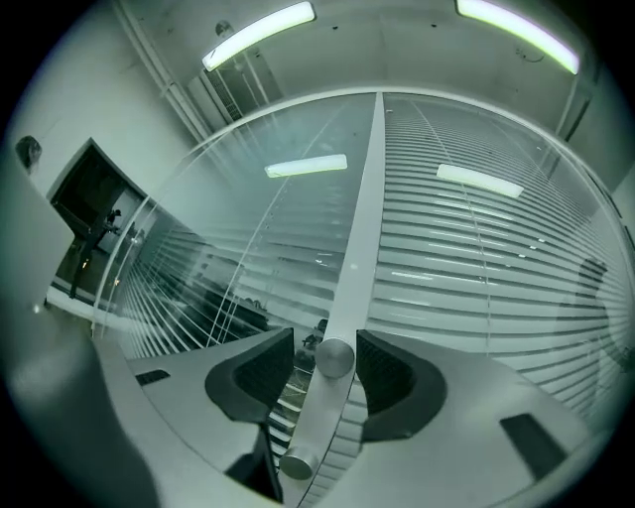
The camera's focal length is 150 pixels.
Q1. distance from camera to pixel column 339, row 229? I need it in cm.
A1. 20

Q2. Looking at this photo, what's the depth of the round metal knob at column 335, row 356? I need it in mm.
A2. 110

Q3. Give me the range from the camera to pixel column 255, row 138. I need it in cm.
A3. 57

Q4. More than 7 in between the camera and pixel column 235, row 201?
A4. Yes

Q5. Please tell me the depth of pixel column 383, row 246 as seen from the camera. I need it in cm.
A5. 16

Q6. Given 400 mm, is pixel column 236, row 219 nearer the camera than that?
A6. Yes

